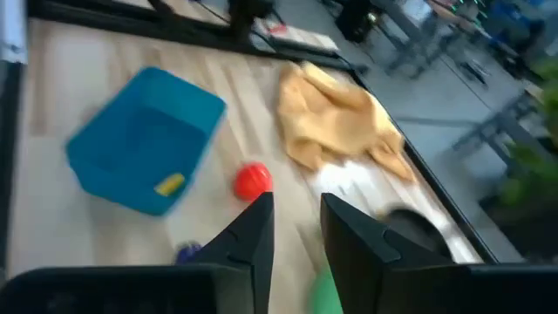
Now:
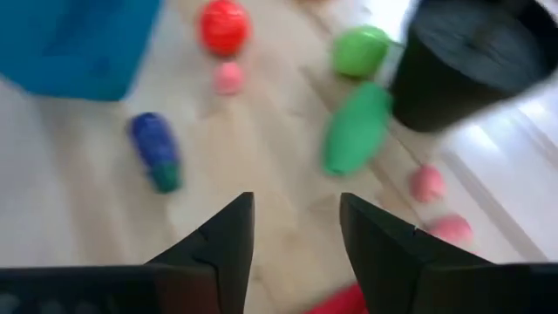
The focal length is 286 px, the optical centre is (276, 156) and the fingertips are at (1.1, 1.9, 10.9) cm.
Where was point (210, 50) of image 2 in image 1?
[239, 195]
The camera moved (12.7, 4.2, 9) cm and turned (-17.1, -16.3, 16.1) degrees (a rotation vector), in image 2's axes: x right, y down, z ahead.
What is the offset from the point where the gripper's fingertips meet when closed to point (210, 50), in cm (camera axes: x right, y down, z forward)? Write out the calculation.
Match in image 1: (239, 195)
Lens distortion: small
With the camera's turn undone = (239, 195) rotated by (17.1, 16.3, -16.1) degrees = (321, 107)
Shift in x = 321 - 210 = 111 px
Pixels from centre = 321 - 276 = 45 px
Depth = (focal length * move right - pixels from centre * move ahead) / shift = (286 * 12.7 - 45 * 9) / 111 = (3632.2 - 405) / 111 = 3227.2 / 111 = 29.1 cm
Right of the camera = (x - centre x) * depth / focal length = (210 - 276) * 29.1 / 286 = -6.7 cm
Down from the camera = (y - centre y) * depth / focal length = (50 - 156) * 29.1 / 286 = -10.8 cm
From the fingertips = (right, down, depth) - fingertips = (-6.7, -10.8, 29.1) - (1.1, 1.9, 10.9) = (-7.8, -12.7, 18.2) cm
Between the fingers? no
